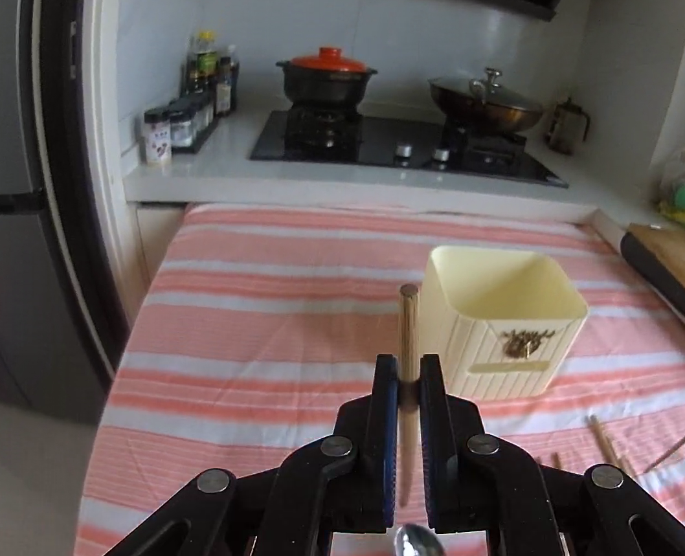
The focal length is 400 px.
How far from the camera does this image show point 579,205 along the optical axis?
2.564ft

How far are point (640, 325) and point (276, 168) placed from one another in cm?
72.7

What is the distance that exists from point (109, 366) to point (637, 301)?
3.919 ft

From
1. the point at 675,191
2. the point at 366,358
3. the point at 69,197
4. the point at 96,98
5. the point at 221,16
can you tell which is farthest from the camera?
the point at 221,16

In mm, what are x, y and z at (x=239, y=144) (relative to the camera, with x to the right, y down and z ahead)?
(-244, -300, 862)

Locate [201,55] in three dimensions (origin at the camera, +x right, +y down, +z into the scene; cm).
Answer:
(-40.6, -59.2, 92.0)

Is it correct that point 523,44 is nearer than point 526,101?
No

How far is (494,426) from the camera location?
15.07 inches

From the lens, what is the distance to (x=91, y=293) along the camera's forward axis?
2.491 feet

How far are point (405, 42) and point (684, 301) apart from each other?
1.046 meters

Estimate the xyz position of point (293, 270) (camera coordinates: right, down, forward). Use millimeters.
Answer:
(-72, -11, 585)

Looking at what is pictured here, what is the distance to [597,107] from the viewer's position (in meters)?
1.011

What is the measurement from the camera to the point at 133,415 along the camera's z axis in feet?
1.183

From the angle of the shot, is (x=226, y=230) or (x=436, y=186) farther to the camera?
(x=436, y=186)

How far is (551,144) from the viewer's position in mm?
1177

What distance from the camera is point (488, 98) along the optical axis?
2.696 feet

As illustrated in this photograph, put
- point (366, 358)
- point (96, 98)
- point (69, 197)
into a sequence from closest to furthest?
point (366, 358), point (96, 98), point (69, 197)

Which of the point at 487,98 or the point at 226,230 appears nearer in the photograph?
the point at 226,230

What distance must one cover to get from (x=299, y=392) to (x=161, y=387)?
15.4cm

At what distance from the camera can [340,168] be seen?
78.1 centimetres

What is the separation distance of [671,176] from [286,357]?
1.044 metres

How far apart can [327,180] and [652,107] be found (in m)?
0.907

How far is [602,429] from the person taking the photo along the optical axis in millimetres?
372
